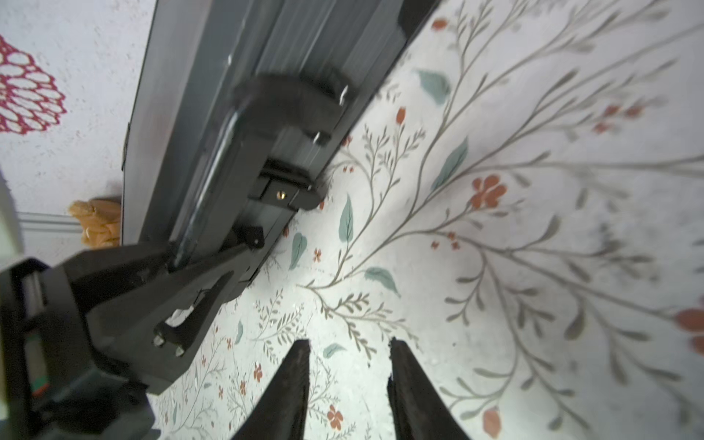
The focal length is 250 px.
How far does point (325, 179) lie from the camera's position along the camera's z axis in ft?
0.640

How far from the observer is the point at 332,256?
182mm

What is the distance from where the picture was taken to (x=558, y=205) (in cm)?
9.8

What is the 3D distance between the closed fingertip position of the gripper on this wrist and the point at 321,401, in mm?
110

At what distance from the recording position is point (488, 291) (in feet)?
0.367

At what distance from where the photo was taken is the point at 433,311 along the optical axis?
0.127m

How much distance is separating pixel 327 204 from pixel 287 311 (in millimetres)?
96

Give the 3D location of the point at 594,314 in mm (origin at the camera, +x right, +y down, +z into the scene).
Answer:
(89, 34, 89)

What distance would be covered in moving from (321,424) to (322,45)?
224 millimetres

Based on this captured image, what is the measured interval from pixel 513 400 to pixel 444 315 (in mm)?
39

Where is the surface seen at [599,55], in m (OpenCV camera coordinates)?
(0.096, -0.057, 0.094)

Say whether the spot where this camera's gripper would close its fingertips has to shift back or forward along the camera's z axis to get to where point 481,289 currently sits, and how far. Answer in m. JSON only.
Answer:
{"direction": "forward", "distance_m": 0.019}

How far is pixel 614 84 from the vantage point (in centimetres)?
9.1

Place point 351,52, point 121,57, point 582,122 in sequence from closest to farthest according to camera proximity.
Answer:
1. point 582,122
2. point 351,52
3. point 121,57

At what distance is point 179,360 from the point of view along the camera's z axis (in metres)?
0.141

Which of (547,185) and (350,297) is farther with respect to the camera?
(350,297)

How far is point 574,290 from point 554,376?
0.104ft

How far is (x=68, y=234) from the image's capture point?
64.8cm

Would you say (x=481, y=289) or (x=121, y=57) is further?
(x=121, y=57)

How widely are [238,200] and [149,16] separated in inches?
16.50

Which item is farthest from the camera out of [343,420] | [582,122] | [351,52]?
[343,420]

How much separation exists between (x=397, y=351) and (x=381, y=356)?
0.228 ft

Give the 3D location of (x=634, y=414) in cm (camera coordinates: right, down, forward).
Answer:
(9.4, 6.1, 8.1)

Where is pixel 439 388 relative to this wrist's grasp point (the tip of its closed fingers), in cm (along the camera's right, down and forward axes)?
(4.4, 2.9, 2.7)

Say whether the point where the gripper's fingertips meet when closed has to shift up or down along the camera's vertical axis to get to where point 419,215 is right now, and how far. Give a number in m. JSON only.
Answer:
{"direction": "up", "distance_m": 0.051}

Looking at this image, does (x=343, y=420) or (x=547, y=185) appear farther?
(x=343, y=420)

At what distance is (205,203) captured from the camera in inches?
5.03
